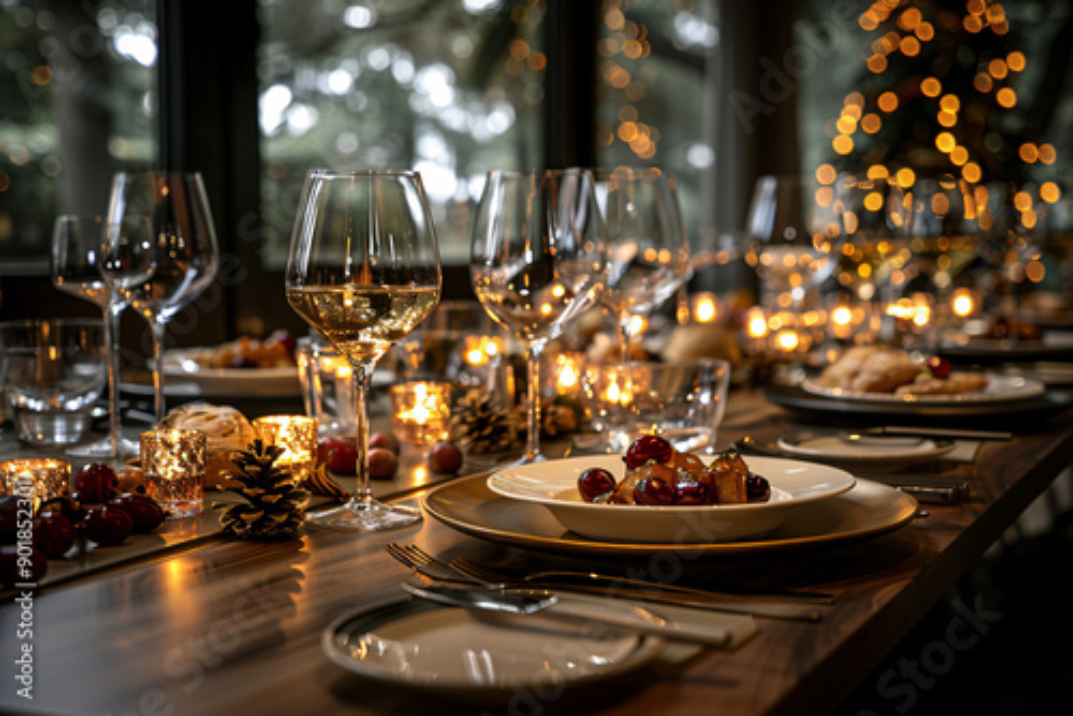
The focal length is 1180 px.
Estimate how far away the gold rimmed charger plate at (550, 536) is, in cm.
86.4
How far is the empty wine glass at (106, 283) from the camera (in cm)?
132.8
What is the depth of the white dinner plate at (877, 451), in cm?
127.5
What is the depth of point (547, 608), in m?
0.658
